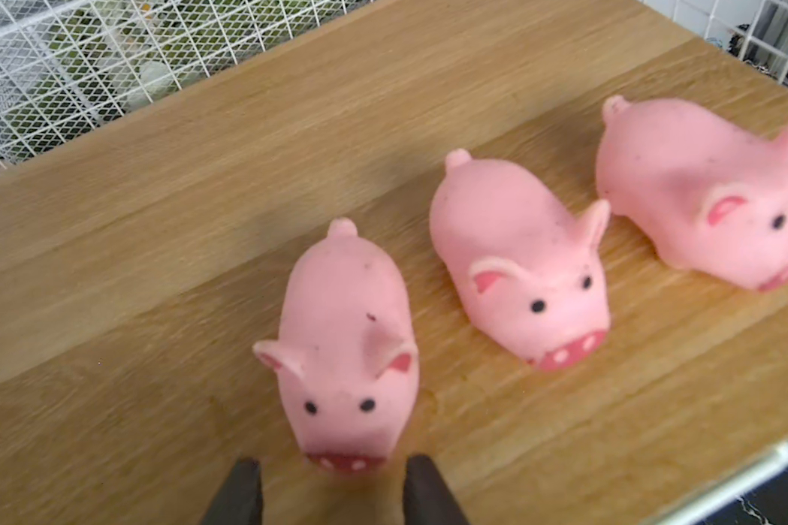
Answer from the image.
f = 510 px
### Where does the pink pig at (708, 185) sit laterally compared with the fingertips in inches? Reply in plain English.
It's 3 inches right.

### To aim the TCP right at the pink pig at (708, 185), is that up or down in the image? Reply in plain English.
Up, toward the pink pig at (708, 185).

### After going 2.6 inches forward, am I still short of the pink pig at (708, 185)? True or false?
false

